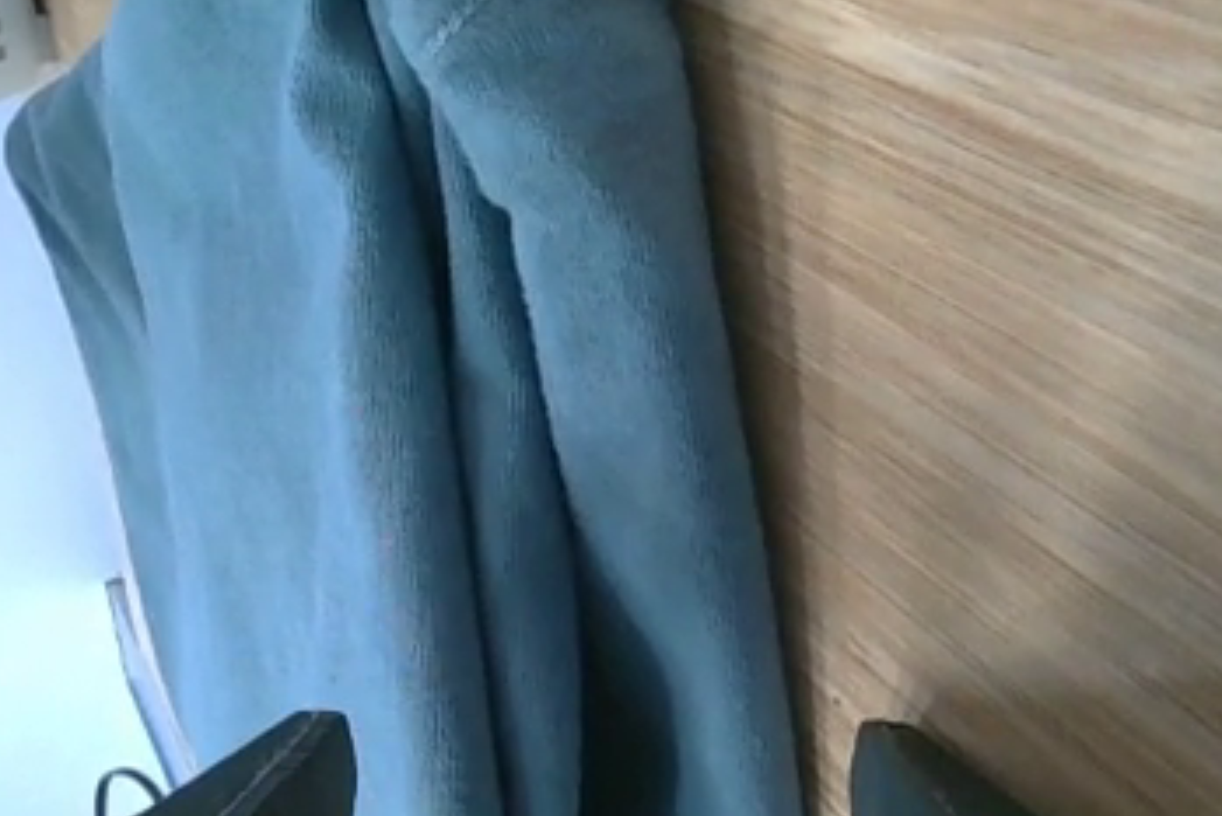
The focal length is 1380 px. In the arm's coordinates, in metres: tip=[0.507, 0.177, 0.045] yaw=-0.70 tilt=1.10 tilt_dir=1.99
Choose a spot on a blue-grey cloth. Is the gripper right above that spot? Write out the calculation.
Blue-grey cloth: at (362, 187)
Going straight down, the gripper lands at: (741, 693)
Error right in the picture ≈ -0.039 m
Error up in the picture ≈ 0.052 m
Picture right, in the arm's axes = (cos(yaw), sin(yaw)) = (cos(-0.70), sin(-0.70)) = (0.765, -0.644)
Picture up, in the arm's axes = (-sin(yaw), cos(yaw)) = (0.644, 0.765)
Move = error right × picture right + error up × picture up = -0.039 × (0.765, -0.644) + 0.052 × (0.644, 0.765) = (0.004, 0.065) m
Goal = tip + move = (0.507, 0.177) + (0.004, 0.065) = (0.511, 0.242) m
Distance to move = √(0.004² + 0.065²) = 0.065 m
Lined up (within 0.02 m)? 0.065 ≥ 0.02, so no
